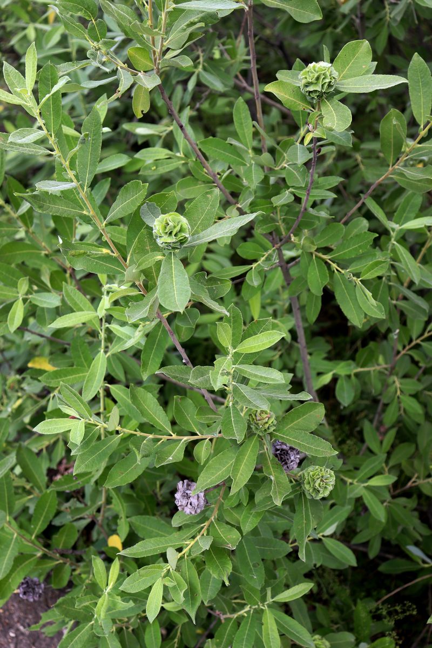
how wide would u say the thin twig at (194,146) is
(Unit: inches)
Answer: 0.2 in
How wide is the green leaf at (89,148), for grasping purposes? (Unit: inches)
Answer: 0.6 in
Estimate how far from the lens the brown branch at (298,328) is.
A) 36.5 in
B) 76.2 in
C) 52.7 in
D) 25.2 in
Answer: A) 36.5 in
